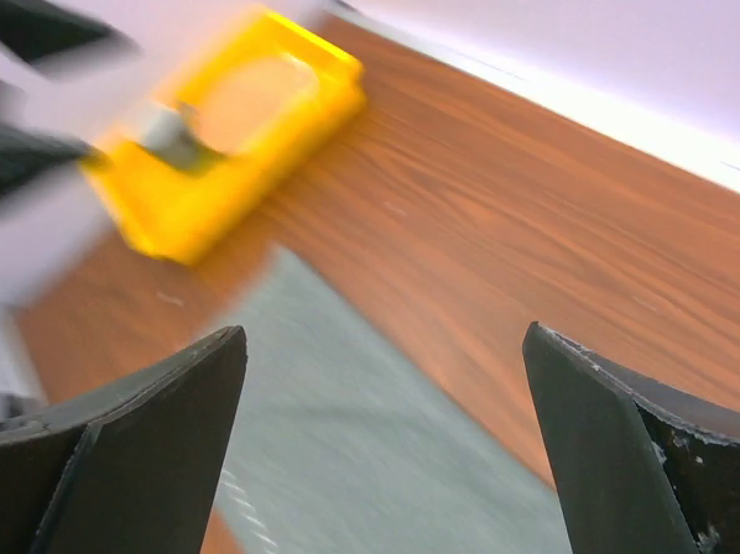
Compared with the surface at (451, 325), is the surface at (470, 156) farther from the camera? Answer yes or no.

Yes

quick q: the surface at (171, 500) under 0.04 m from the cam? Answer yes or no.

No

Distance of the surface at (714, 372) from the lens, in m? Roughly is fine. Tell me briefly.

That's 0.39 m.

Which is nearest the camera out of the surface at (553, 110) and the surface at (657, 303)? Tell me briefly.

The surface at (657, 303) is the nearer one.

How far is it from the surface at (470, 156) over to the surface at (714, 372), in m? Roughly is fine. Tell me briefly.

Somewhere around 0.33 m.

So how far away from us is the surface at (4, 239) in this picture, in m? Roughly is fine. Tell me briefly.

The camera is 0.73 m from the surface at (4, 239).

